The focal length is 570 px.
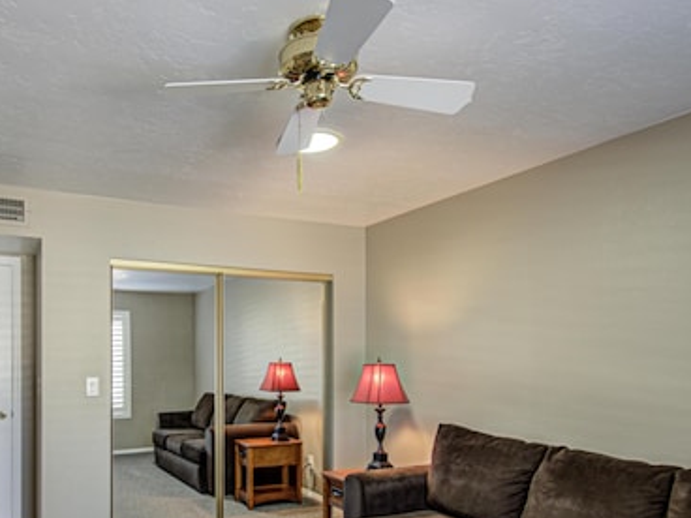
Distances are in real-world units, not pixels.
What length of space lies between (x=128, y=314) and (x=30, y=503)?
1675 millimetres

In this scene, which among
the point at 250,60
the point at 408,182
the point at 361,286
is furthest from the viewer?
the point at 361,286

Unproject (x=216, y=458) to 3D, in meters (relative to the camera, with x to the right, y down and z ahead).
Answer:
(-0.98, 1.52, 4.15)

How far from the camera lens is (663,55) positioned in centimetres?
236

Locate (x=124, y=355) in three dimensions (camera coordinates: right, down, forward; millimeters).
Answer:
(-1575, 688, 3865)

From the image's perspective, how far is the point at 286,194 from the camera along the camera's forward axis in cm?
396

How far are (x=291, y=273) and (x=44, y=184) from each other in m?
1.96

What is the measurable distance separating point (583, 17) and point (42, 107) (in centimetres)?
211

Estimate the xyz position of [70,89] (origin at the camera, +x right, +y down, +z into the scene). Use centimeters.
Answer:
(-113, -69, 227)

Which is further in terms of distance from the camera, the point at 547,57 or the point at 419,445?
the point at 419,445

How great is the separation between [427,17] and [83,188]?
258 centimetres

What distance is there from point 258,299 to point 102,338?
1261mm

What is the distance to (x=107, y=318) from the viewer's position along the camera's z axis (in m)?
3.75

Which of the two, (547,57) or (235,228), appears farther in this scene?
(235,228)

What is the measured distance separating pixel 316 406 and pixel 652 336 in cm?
250

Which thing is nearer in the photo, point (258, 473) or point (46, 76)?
point (46, 76)

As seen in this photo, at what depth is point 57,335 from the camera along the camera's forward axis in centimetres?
355

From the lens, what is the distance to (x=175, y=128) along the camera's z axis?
2.73 metres

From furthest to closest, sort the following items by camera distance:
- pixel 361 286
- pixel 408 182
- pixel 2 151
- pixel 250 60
pixel 361 286
pixel 408 182
pixel 2 151
pixel 250 60

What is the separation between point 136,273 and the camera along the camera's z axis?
396 centimetres

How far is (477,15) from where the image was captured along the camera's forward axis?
199cm

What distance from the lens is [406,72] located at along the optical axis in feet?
7.63

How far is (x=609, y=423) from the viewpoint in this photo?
3.14 metres
